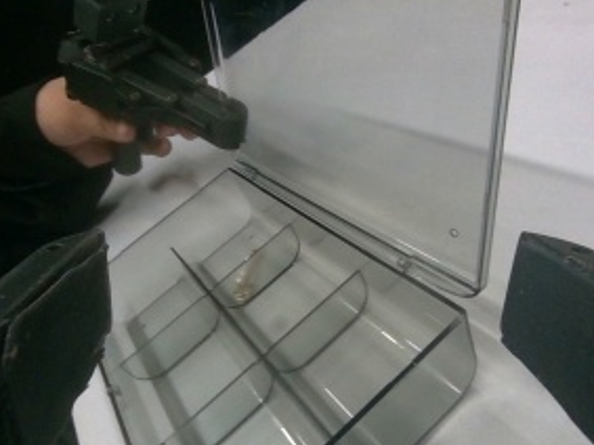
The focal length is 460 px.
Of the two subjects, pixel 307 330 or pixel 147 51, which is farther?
pixel 147 51

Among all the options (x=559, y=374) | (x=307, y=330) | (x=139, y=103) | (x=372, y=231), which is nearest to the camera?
(x=559, y=374)

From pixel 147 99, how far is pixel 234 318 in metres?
0.140

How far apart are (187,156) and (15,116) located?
15.1 cm

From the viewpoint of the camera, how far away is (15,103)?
0.334 m

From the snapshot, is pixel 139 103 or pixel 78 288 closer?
pixel 78 288

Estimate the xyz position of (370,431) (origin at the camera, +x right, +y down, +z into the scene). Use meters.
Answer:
(0.029, 0.083, 0.182)

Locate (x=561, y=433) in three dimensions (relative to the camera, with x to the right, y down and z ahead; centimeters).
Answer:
(8.9, 7.2, 16.0)

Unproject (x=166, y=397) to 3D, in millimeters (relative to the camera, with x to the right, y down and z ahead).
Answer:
(-68, 92, 232)

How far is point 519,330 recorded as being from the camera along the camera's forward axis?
9.5 cm

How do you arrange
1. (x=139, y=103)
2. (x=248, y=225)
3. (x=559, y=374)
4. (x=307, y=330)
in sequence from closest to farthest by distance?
(x=559, y=374) < (x=307, y=330) < (x=139, y=103) < (x=248, y=225)

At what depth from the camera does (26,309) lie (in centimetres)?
6.1

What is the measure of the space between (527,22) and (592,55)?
76 mm

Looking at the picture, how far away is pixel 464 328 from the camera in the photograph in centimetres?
16.0

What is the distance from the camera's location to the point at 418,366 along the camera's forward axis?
0.155 metres

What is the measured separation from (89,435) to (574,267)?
24.7cm

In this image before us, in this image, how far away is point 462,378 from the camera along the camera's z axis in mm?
180

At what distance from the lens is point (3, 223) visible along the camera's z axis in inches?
13.89

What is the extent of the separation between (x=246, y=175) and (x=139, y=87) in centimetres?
8.4

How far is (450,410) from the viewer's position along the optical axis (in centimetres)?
17.8

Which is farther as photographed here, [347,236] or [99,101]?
[99,101]

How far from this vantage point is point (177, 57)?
295 mm

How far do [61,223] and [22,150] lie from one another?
0.235ft
